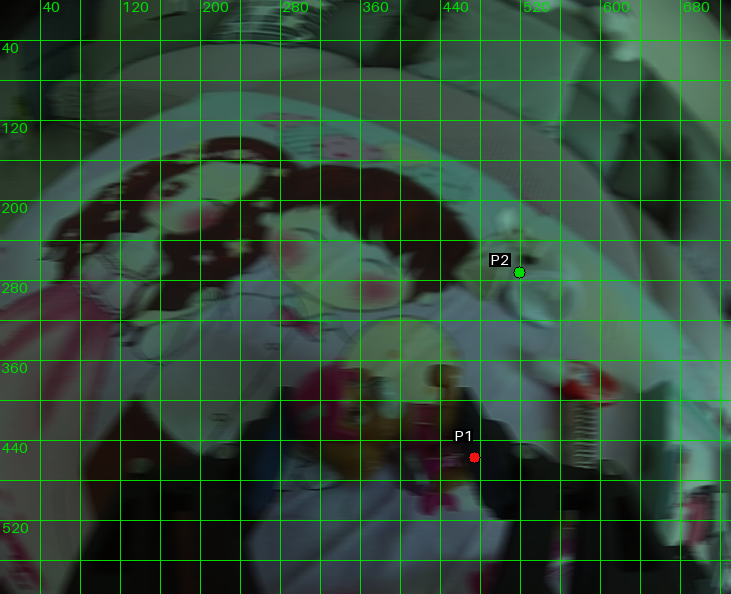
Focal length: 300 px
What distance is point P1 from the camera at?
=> 7.8 cm
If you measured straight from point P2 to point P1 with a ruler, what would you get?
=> 12.1 cm
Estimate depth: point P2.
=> 16.3 cm
